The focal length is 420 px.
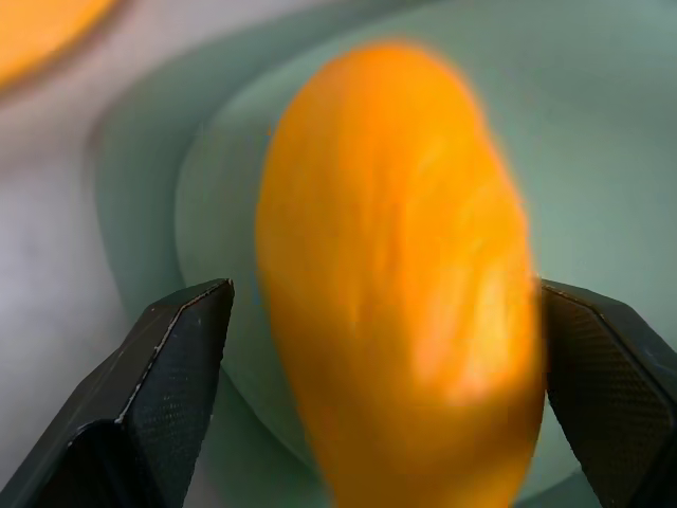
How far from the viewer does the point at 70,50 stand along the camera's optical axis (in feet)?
0.440

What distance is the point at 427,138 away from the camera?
74mm

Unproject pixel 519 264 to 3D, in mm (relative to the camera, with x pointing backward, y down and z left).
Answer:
(-76, 1, -33)

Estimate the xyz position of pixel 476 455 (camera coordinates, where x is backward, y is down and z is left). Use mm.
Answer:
(-68, 33, -23)

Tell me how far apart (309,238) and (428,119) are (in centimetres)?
3.1

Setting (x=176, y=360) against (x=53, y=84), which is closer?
(x=176, y=360)

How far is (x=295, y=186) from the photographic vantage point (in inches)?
3.09

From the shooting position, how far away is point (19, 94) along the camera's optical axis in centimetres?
12.7

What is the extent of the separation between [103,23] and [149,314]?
0.120 metres

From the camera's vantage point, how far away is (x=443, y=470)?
6.8cm

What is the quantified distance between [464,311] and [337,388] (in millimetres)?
25

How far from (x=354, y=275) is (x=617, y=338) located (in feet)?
0.144

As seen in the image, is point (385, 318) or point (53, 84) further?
point (53, 84)

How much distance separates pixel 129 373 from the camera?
0.062 metres

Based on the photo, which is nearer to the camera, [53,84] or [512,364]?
[512,364]

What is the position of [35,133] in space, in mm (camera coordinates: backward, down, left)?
(-124, -37, 92)

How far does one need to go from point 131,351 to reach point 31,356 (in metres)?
0.061

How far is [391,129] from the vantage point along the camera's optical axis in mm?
74

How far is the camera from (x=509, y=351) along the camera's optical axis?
2.81 inches

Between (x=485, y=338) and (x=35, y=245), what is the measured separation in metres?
0.118

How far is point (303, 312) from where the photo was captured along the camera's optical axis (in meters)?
0.077
